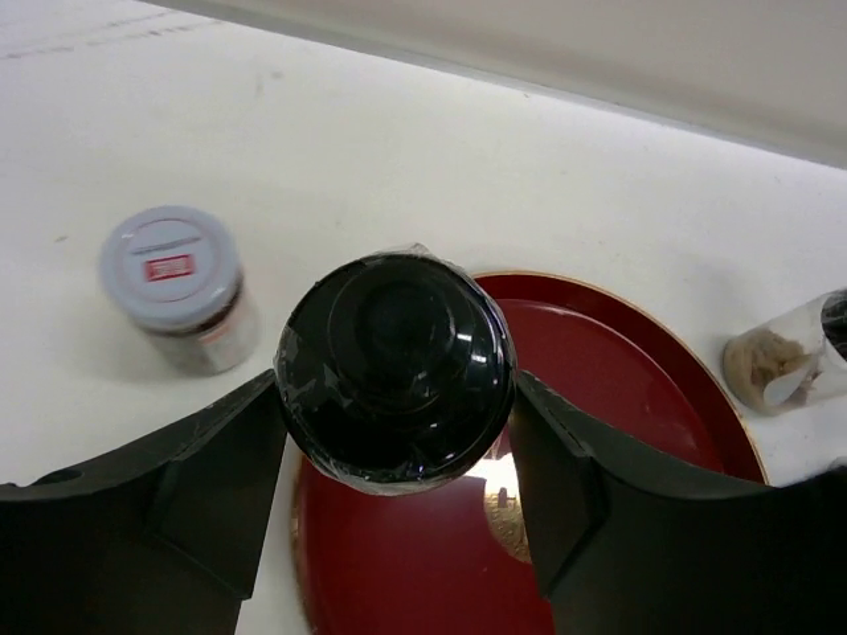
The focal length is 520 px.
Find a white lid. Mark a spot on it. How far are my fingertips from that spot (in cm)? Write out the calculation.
Where the fingertips would meet: at (397, 382), depth: about 14.9 cm
White lid: at (168, 261), depth: about 24.1 cm
Forward = object depth - fingertip depth = 24.1 - 14.9 = 9.2 cm
Right of the fingertips: about -11.0 cm
Down from the fingertips: about -4.6 cm
Total distance = sqrt(forward^2 + right^2 + down^2) = sqrt(9.2^2 + (-11.0)^2 + (-4.6)^2) = 15.1 cm
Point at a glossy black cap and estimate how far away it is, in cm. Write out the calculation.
Pixel: (395, 356)
Edges: (374, 256), (419, 490)
Span in pixels = sqrt((419 - 374)^2 + (490 - 256)^2) = 238 px
True span: about 6.1 cm
Depth = focal length * true span / span in pixels = 520 * 6.1 / 238 = 13.3 cm
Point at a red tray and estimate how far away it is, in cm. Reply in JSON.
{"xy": [410, 565], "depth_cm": 29.7}
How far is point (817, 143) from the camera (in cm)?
50.1
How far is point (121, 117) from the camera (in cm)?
37.5
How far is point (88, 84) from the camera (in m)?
0.381
